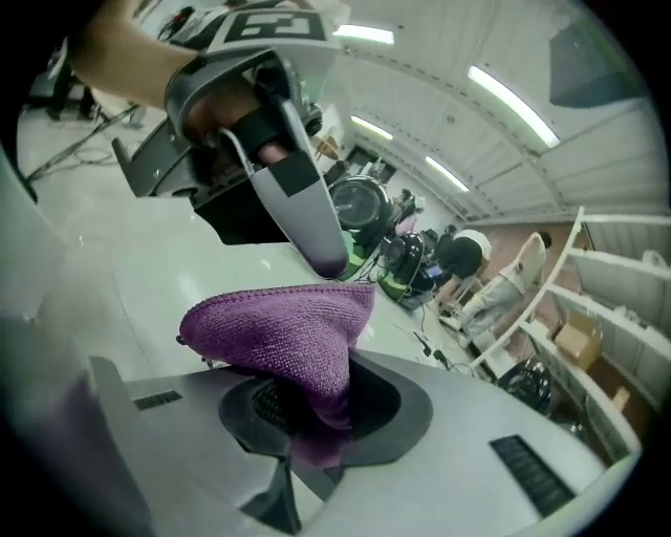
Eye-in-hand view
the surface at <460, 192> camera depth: 353 cm
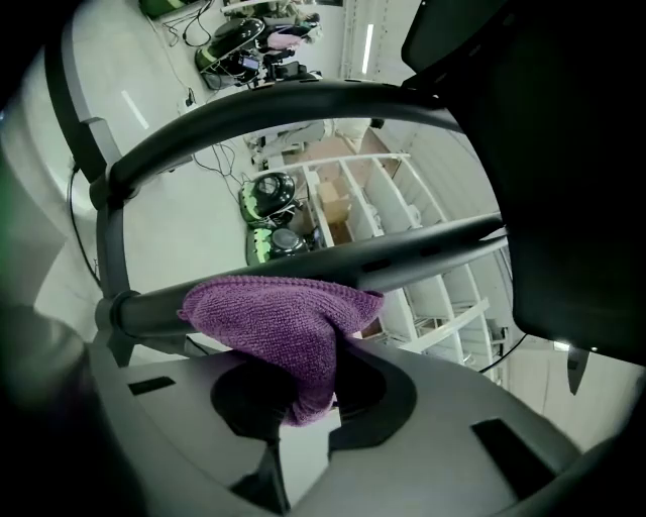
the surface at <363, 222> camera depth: 146 cm
